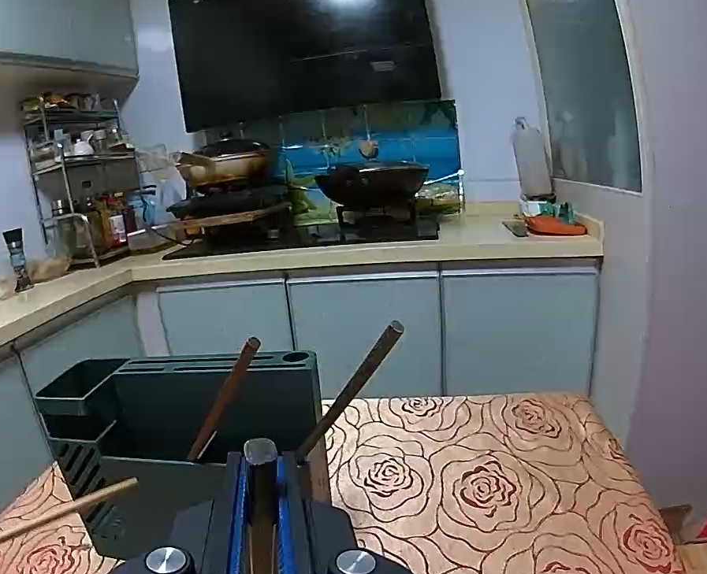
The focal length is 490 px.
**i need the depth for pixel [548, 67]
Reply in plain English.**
Its depth is about 1293 mm.

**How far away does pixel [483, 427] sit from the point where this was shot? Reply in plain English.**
Estimated at 523 mm.

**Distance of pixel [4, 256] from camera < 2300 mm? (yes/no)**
yes

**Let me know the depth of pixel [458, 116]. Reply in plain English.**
About 1510 mm.

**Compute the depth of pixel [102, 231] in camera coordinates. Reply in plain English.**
It's 1389 mm away.

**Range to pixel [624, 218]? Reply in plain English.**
865 mm.

